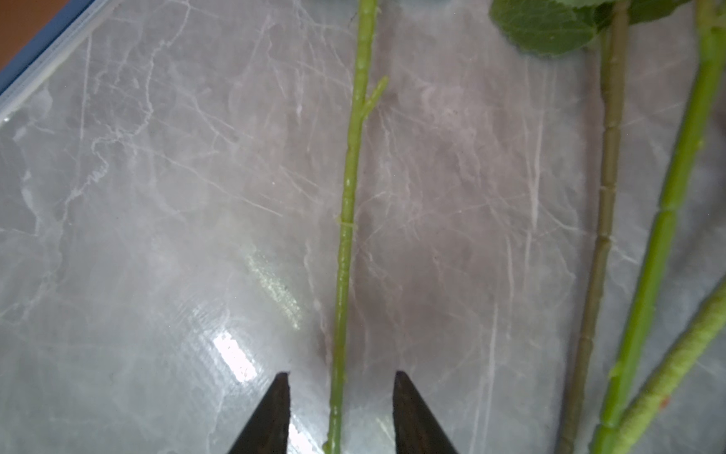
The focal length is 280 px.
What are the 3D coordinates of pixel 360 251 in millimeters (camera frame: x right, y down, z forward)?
(-2, 10, 116)

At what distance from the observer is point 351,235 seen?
116 mm

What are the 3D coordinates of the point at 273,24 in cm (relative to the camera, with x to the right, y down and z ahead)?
(-3.9, -8.2, 11.8)

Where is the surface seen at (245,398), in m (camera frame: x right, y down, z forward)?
(-0.050, 0.068, 0.114)

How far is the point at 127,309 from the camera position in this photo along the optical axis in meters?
0.12

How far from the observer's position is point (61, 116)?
11.7 centimetres

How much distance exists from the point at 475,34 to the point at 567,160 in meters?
0.06

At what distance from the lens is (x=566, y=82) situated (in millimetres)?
118

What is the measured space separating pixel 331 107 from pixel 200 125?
58mm

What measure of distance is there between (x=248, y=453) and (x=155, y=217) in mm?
101

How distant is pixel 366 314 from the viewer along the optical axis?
0.12 m

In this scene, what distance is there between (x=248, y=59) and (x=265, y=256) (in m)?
0.08

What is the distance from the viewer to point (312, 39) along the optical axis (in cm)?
11.8

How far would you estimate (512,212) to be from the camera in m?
0.12

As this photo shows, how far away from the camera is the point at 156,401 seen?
11.4 centimetres

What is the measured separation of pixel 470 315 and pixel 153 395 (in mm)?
138

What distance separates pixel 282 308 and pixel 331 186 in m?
0.05

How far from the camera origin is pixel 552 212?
0.12 metres
